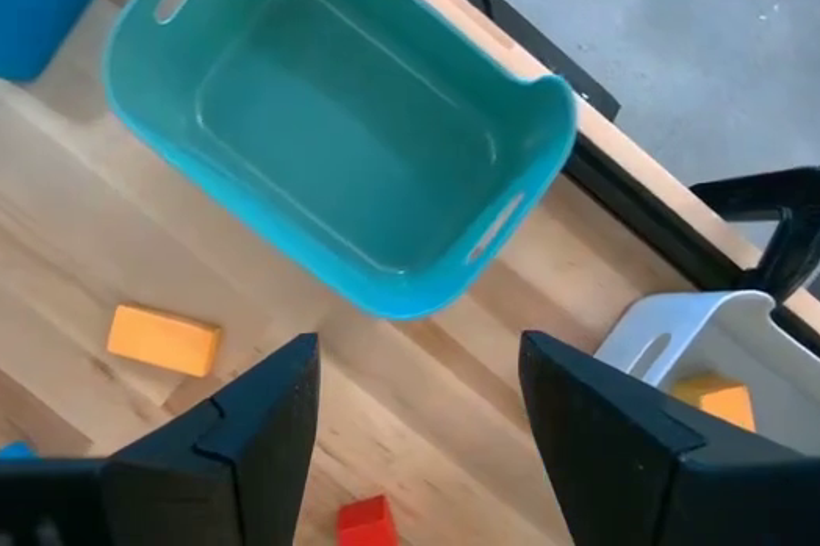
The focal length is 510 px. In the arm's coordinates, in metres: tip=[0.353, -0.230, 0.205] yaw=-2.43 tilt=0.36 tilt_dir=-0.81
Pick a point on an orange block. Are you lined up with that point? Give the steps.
Orange block: at (161, 338)
Spot straight below the gripper: (403, 305)
Gap right in the picture ~ -0.144 m
Gap up in the picture ~ -0.025 m
Picture right, in the arm's axes = (cos(yaw), sin(yaw)) = (cos(-2.43), sin(-2.43)) = (-0.757, -0.653)
Picture up, in the arm's axes = (-sin(yaw), cos(yaw)) = (0.653, -0.757)
Move = gap right * picture right + gap up * picture up = -0.144 * (-0.757, -0.653) + (-0.025) * (0.653, -0.757) = (0.093, 0.113) m
Goal = tip + move = (0.353, -0.230) + (0.093, 0.113) = (0.446, -0.117) m
Distance to move = sqrt(0.093**2 + 0.113**2) = 0.146 m
Lined up (within 0.02 m)? 0.146 >= 0.02, so no
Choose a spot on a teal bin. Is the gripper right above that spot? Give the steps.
Teal bin: at (335, 140)
Spot straight below the gripper: (403, 305)
Gap right in the picture ~ -0.040 m
Gap up in the picture ~ 0.098 m
Picture right, in the arm's axes = (cos(yaw), sin(yaw)) = (cos(-2.43), sin(-2.43)) = (-0.757, -0.653)
Picture up, in the arm's axes = (-sin(yaw), cos(yaw)) = (0.653, -0.757)
Move = gap right * picture right + gap up * picture up = -0.040 * (-0.757, -0.653) + 0.098 * (0.653, -0.757) = (0.094, -0.048) m
Goal = tip + move = (0.353, -0.230) + (0.094, -0.048) = (0.447, -0.278) m
Distance to move = sqrt(0.094**2 + (-0.048)**2) = 0.106 m
Lined up (within 0.02 m)? 0.106 >= 0.02, so no
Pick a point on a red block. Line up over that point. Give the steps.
Red block: at (366, 520)
Spot straight below the gripper: (403, 305)
Gap right in the picture ~ -0.020 m
Gap up in the picture ~ -0.133 m
Picture right, in the arm's axes = (cos(yaw), sin(yaw)) = (cos(-2.43), sin(-2.43)) = (-0.757, -0.653)
Picture up, in the arm's axes = (-sin(yaw), cos(yaw)) = (0.653, -0.757)
Move = gap right * picture right + gap up * picture up = -0.020 * (-0.757, -0.653) + (-0.133) * (0.653, -0.757) = (-0.072, 0.114) m
Goal = tip + move = (0.353, -0.230) + (-0.072, 0.114) = (0.281, -0.116) m
Distance to move = sqrt((-0.072)**2 + 0.114**2) = 0.135 m
Lined up before moving (within 0.02 m)? 0.135 >= 0.02, so no
